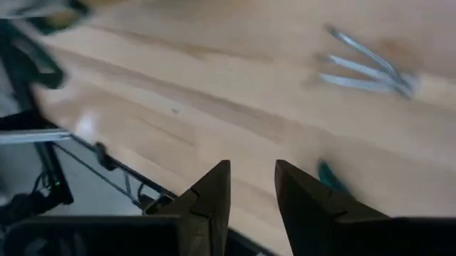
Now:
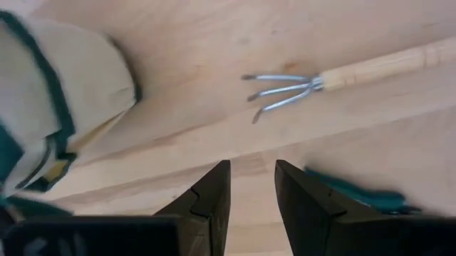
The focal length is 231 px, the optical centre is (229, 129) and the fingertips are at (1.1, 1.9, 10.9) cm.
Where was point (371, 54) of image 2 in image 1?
out of view
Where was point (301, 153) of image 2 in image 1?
[323, 143]
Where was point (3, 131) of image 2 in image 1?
out of view
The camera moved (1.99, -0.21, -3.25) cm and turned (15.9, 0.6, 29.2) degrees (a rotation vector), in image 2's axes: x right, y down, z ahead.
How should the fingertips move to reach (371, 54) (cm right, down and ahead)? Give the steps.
Match in image 1: out of view, so can't triangulate
Estimated depth ~ 17.9 cm
Right of the camera = (x - centre x) * depth / focal length = (371 - 229) * 17.9 / 231 = 11.0 cm
Down from the camera = (y - centre y) * depth / focal length = (54 - 129) * 17.9 / 231 = -5.8 cm
From the fingertips = (right, down, depth) - fingertips = (11.0, -5.8, 17.9) - (1.1, 1.9, 10.9) = (9.9, -7.7, 7.0) cm
Between the fingers? no
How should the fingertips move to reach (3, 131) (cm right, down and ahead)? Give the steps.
Match in image 1: out of view, so can't triangulate
Estimated depth ~ 13.7 cm
Right of the camera = (x - centre x) * depth / focal length = (3 - 229) * 13.7 / 231 = -13.4 cm
Down from the camera = (y - centre y) * depth / focal length = (131 - 129) * 13.7 / 231 = 0.1 cm
From the fingertips = (right, down, depth) - fingertips = (-13.4, 0.1, 13.7) - (1.1, 1.9, 10.9) = (-14.5, -1.8, 2.8) cm
Between the fingers? no
